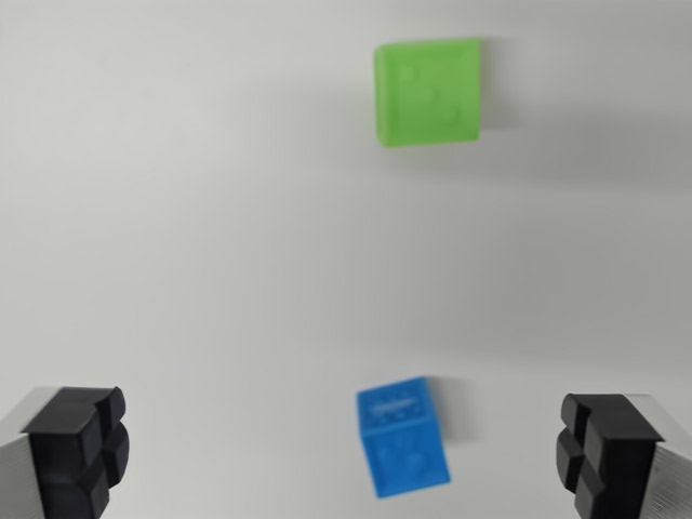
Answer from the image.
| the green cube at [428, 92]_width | 0.06 metres |
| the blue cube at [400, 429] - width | 0.05 metres |
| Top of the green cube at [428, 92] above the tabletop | 0.05 metres |
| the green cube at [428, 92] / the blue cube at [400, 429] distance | 0.21 metres |
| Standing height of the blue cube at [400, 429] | 0.06 metres |
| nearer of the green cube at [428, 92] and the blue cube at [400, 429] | the green cube |
